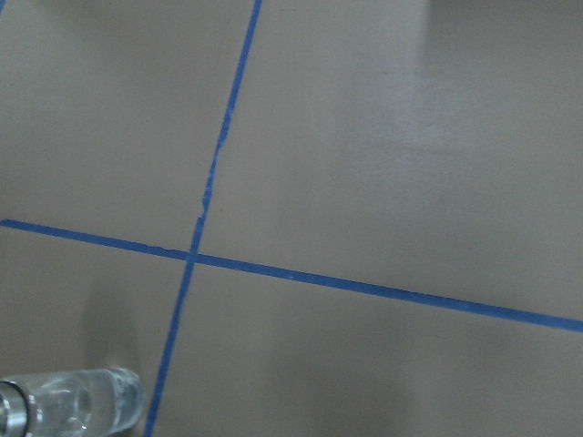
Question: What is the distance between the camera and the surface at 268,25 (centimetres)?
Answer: 52.3 centimetres

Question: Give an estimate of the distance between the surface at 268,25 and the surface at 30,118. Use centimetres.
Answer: 33.5 centimetres

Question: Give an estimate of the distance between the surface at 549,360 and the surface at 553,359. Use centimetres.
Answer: 0.3 centimetres

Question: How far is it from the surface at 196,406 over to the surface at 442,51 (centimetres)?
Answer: 45.9 centimetres

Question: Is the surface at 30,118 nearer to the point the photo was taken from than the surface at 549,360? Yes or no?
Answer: no

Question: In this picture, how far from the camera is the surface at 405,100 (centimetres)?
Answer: 46.2 centimetres

